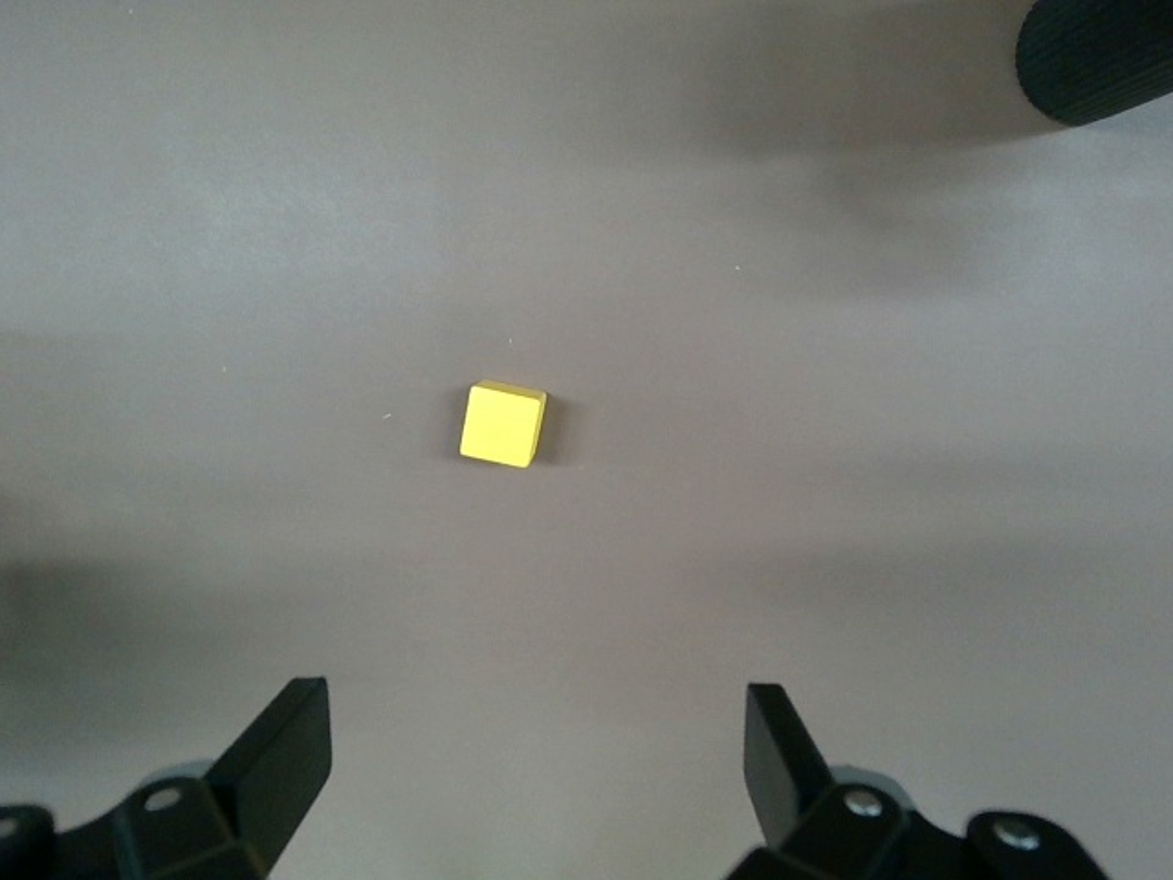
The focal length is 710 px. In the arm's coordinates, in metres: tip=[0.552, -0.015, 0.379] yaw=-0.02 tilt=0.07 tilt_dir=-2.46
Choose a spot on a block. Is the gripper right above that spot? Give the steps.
Block: at (501, 422)
Where the gripper would land: (596, 442)
Offset right in the image ≈ -0.064 m
Offset up in the image ≈ 0.023 m
Image right, in the arm's axes = (cos(yaw), sin(yaw)) = (cos(-0.02), sin(-0.02)) = (1.000, -0.020)
Image up, in the arm's axes = (-sin(yaw), cos(yaw)) = (0.020, 1.000)
Move = offset right · image right + offset up · image up = -0.064 · (1.000, -0.020) + 0.023 · (0.020, 1.000) = (-0.064, 0.024) m
Goal = tip + move = (0.552, -0.015) + (-0.064, 0.024) = (0.488, 0.009) m
Distance to move = √((-0.064)² + 0.024²) = 0.068 m
Lined up (within 0.02 m)? 0.068 ≥ 0.02, so no
